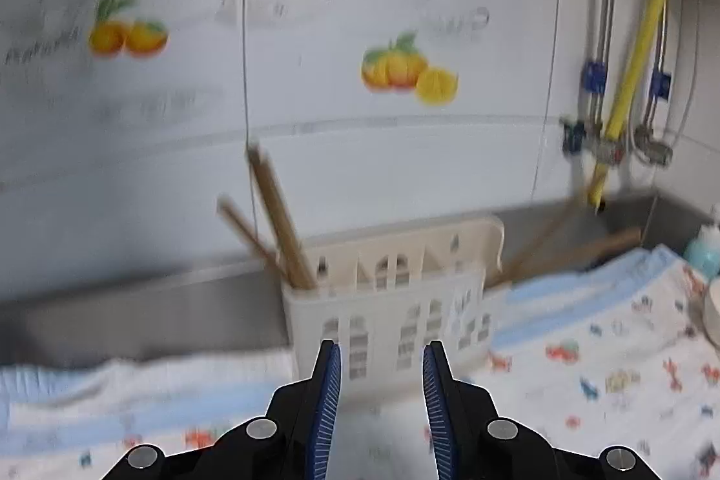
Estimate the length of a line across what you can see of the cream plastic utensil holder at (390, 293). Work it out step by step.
True size ≈ 13.7 cm
Opposite edges: (388, 234), (413, 386)
Size in pixels = sqrt((413 - 388)^2 + (386 - 234)^2) = 154 px
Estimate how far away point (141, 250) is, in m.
0.310
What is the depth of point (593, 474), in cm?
6.3
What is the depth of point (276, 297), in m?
0.356
